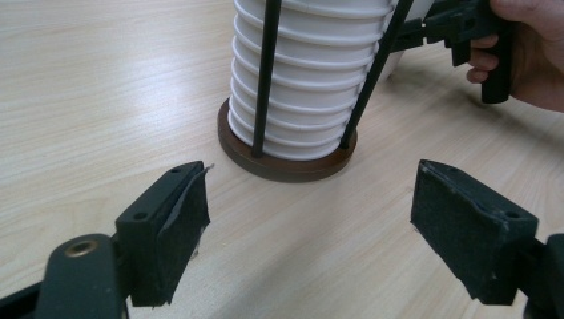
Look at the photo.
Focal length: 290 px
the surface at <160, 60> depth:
28.1 cm
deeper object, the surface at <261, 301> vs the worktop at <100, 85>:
the worktop at <100, 85>
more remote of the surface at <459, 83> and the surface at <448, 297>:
the surface at <459, 83>
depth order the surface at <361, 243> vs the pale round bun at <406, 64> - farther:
pale round bun not visible
